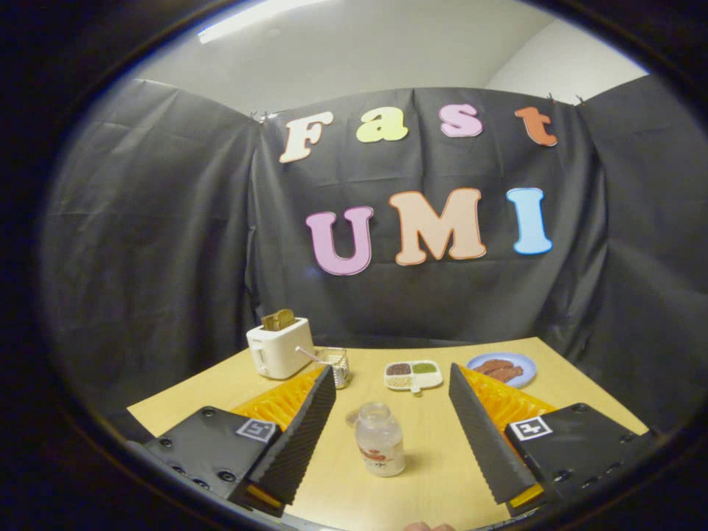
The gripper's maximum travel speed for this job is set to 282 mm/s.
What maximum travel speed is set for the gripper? The maximum travel speed is set to 282 mm/s.
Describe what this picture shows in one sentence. A two-jawed gripper faces a small bottle on a wooden table with a toaster, a divided dish and a plate of food, in front of a dark curtain with colourful letters reading "Fast UMI".
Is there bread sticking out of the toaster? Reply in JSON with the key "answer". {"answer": "yes"}
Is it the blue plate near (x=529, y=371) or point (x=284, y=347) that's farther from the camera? Point (x=284, y=347) is further.
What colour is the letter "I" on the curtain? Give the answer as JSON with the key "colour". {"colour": "blue"}
